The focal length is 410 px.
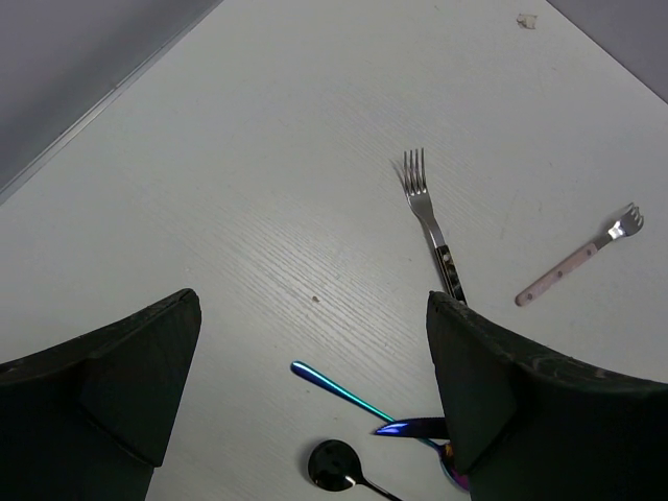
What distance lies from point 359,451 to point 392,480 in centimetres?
3.9

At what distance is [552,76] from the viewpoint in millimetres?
493

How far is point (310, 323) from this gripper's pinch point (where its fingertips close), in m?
0.219

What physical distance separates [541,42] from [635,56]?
0.128m

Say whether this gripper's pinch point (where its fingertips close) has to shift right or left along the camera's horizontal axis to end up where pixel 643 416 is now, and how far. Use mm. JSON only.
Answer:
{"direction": "right", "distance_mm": 42}

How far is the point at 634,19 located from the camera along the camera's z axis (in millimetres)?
485

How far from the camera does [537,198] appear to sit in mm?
450

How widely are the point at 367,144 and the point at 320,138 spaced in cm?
4.9

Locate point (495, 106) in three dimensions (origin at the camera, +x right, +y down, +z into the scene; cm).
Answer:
(19.2, -16.8, 46.3)

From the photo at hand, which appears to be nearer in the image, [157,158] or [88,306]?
[88,306]

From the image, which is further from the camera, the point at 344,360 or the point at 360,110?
the point at 360,110

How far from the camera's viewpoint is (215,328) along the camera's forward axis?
34.4 cm

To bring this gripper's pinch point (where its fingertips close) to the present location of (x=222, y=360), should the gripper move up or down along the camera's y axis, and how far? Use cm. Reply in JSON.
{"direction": "down", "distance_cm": 7.2}

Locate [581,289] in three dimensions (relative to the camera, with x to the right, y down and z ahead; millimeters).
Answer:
(277, 38, 440)

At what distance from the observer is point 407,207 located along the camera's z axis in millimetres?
410

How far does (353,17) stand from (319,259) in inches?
10.76

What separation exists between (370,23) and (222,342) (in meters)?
0.369

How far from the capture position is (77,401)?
3.08 inches

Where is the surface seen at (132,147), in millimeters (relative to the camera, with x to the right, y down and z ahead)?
(-171, -94, 359)

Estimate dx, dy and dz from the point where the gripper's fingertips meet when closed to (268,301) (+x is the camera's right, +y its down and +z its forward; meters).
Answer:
(-0.045, 0.024, 0.210)

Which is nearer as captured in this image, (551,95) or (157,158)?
(157,158)

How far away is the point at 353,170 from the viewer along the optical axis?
1.324 feet

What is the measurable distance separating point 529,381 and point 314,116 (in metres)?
0.374

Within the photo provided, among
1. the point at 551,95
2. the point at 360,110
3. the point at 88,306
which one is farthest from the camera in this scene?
the point at 551,95

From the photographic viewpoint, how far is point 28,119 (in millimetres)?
350

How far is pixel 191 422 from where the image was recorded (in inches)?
12.82

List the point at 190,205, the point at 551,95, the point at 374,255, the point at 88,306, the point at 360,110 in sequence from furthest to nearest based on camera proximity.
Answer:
the point at 551,95
the point at 360,110
the point at 374,255
the point at 190,205
the point at 88,306
